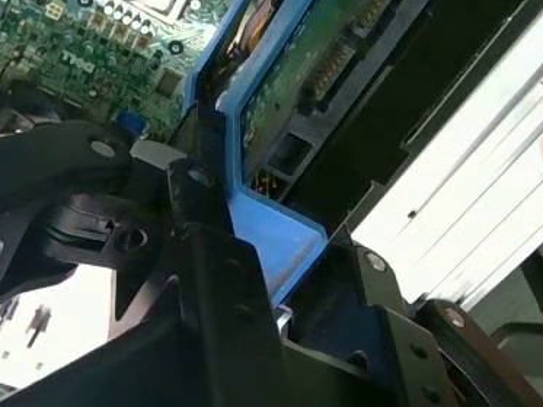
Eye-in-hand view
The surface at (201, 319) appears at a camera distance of 8 centimetres.
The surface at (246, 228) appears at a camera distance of 13 centimetres.
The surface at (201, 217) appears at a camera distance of 11 centimetres.
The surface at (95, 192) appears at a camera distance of 11 centimetres.
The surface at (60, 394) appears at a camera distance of 7 centimetres.
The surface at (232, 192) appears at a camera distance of 12 centimetres.
